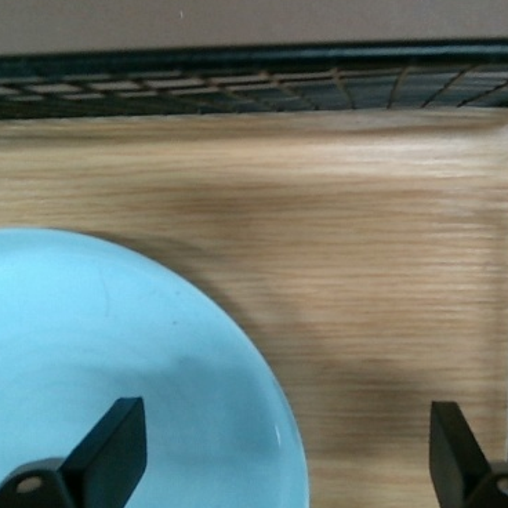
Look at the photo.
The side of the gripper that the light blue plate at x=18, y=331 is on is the left.
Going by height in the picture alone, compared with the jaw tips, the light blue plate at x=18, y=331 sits higher.
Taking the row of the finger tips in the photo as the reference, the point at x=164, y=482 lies below it.
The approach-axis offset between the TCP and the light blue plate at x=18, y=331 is 3.5 cm.
